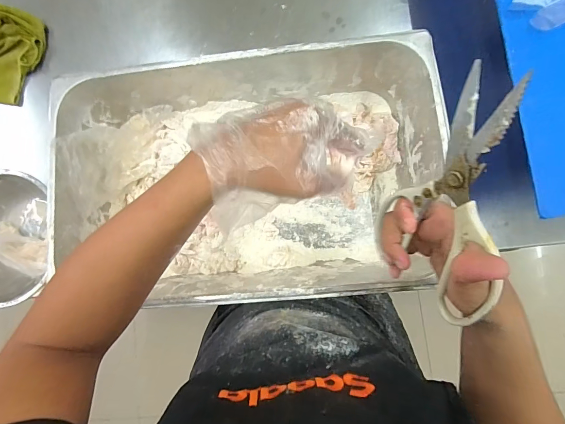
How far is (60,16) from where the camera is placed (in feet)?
1.88

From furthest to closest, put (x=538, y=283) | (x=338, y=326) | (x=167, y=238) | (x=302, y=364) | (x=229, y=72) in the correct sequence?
(x=538, y=283)
(x=229, y=72)
(x=338, y=326)
(x=302, y=364)
(x=167, y=238)

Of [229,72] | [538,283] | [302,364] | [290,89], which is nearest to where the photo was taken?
[302,364]

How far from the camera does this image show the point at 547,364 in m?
1.40

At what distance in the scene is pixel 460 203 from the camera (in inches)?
9.74

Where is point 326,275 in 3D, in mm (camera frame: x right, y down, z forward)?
(58, 83, 442)

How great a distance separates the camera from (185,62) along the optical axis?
420mm

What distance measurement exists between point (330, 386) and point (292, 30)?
1.785 feet

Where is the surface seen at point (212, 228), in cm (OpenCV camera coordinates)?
(-11.0, 2.4, 50.9)

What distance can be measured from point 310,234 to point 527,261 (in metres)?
1.21

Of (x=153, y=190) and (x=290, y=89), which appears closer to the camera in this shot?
(x=153, y=190)

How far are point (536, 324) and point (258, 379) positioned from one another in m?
1.51

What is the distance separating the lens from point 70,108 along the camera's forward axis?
0.43m

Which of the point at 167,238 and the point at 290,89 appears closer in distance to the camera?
the point at 167,238

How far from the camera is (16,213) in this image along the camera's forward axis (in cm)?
56.4

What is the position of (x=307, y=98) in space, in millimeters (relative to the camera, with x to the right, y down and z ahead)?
(41, -188, 523)

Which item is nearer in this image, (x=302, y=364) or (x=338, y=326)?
(x=302, y=364)

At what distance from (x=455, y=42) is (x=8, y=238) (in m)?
0.83

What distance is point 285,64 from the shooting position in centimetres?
43.9

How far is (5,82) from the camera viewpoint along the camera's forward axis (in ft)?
1.84

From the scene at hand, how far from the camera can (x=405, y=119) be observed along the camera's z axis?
485 mm

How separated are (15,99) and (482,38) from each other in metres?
0.81

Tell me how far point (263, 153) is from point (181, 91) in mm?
316
